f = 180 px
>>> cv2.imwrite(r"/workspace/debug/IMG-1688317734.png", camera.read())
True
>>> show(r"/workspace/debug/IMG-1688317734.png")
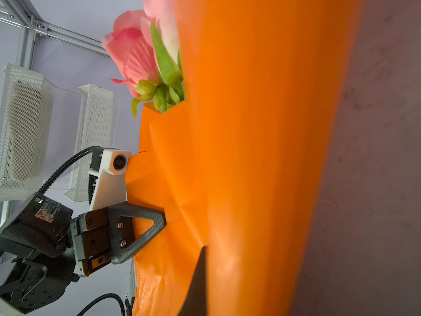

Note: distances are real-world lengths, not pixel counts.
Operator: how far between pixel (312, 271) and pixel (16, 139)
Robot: Around 677 mm
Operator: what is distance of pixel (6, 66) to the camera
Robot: Around 440 mm
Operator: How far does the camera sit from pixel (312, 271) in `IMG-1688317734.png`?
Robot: Around 81 mm
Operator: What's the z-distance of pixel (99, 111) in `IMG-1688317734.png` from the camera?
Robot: Around 548 mm
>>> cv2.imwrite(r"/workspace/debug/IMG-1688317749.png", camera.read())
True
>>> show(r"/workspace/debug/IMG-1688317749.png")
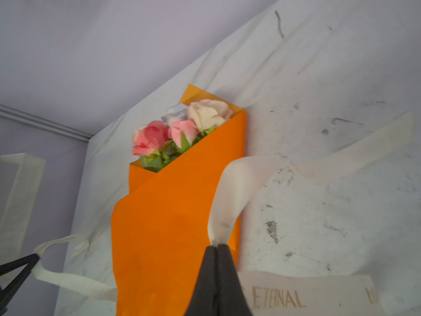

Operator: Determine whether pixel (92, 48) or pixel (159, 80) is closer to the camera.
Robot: Pixel (92, 48)
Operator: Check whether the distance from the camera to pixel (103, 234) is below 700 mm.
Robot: Yes
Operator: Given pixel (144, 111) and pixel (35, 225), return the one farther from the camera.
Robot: Pixel (35, 225)
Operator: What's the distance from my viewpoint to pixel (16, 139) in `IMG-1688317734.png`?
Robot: Around 471 mm
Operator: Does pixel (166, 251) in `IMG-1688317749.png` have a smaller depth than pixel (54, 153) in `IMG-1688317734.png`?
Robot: Yes
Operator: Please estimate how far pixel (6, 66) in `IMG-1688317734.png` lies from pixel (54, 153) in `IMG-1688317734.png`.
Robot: Around 259 mm
